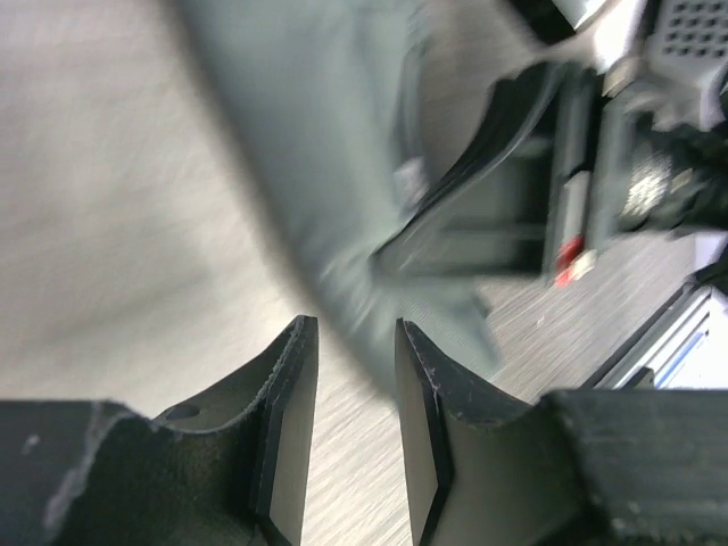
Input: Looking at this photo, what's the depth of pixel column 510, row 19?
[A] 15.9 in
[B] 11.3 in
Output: [B] 11.3 in
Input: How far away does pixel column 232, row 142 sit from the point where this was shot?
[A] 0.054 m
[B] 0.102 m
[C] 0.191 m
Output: [C] 0.191 m
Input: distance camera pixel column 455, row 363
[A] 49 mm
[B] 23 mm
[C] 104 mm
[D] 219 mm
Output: [C] 104 mm
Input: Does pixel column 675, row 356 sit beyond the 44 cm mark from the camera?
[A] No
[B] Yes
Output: [B] Yes
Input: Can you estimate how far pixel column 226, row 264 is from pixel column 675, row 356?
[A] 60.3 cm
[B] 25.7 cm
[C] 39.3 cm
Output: [A] 60.3 cm
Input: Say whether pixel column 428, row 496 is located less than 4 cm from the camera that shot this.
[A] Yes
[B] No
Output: [B] No
